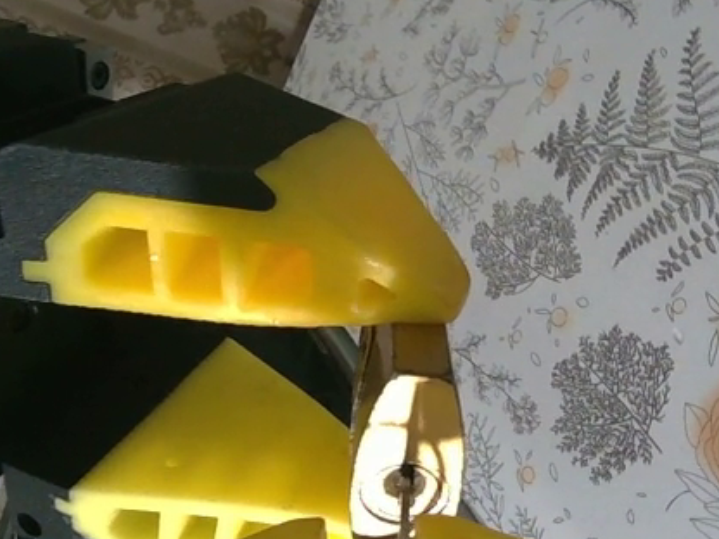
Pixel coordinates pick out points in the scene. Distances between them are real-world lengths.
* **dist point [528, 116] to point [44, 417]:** 0.283 m
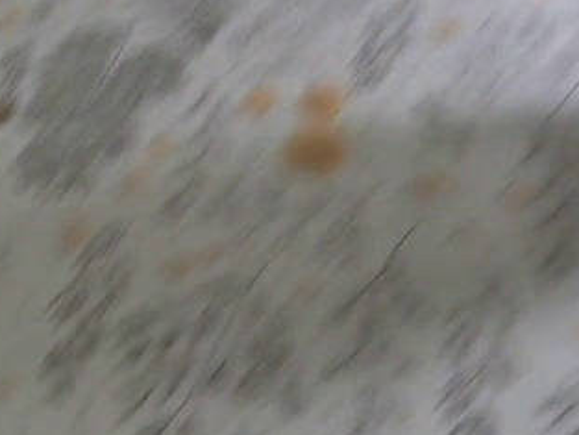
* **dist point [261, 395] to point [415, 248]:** 0.111 m
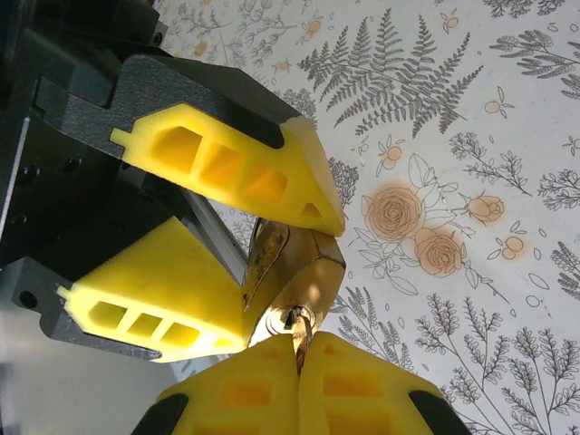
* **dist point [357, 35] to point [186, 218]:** 0.244 m
